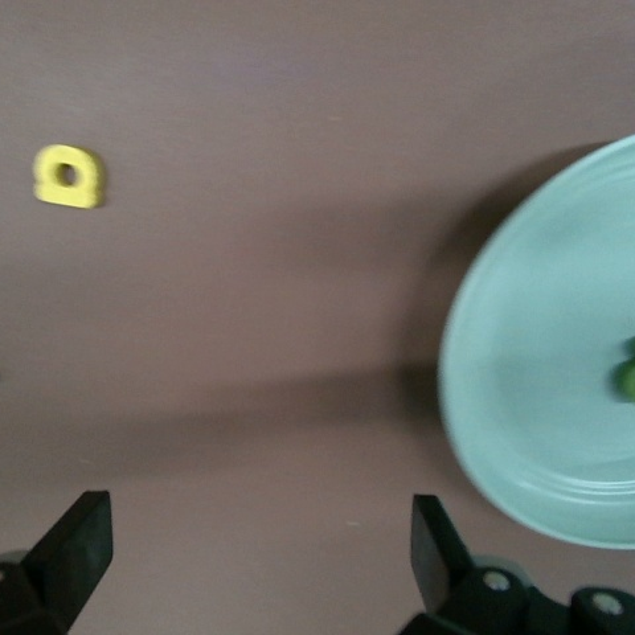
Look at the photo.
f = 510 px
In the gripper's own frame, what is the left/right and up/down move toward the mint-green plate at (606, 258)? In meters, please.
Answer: right 0.149 m, up 0.079 m
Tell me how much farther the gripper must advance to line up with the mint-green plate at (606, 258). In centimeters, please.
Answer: approximately 7.2 cm
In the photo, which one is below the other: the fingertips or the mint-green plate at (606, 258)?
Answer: the fingertips
